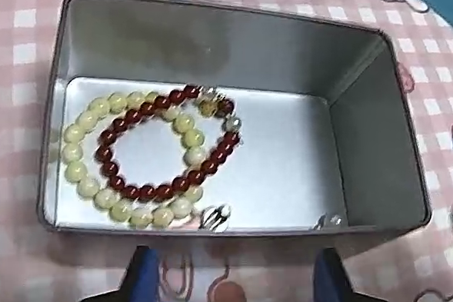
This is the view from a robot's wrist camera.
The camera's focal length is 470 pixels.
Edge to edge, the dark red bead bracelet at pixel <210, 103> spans 46 millimetres.
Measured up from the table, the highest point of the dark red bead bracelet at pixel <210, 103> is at 16 millimetres.
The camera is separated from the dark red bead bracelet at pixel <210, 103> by 236 millimetres.
